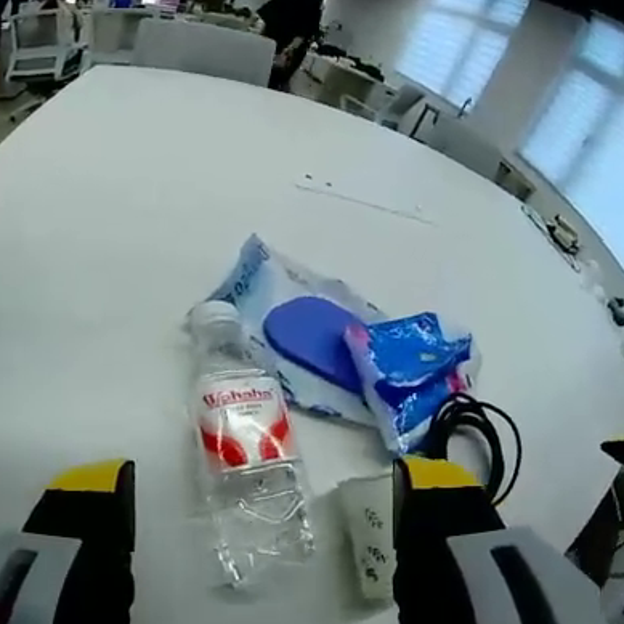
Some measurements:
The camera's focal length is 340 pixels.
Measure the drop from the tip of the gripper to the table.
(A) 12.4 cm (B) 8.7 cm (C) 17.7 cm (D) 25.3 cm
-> B
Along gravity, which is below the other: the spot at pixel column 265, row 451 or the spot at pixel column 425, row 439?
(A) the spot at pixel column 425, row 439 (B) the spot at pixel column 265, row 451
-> A
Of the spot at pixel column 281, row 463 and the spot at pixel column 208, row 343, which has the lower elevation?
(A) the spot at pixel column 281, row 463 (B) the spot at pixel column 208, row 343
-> B
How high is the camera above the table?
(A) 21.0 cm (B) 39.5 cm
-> A
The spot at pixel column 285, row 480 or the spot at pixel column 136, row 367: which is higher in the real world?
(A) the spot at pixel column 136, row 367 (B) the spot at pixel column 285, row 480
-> B
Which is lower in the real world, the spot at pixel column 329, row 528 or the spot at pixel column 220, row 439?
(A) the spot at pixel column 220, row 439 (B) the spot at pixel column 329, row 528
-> B
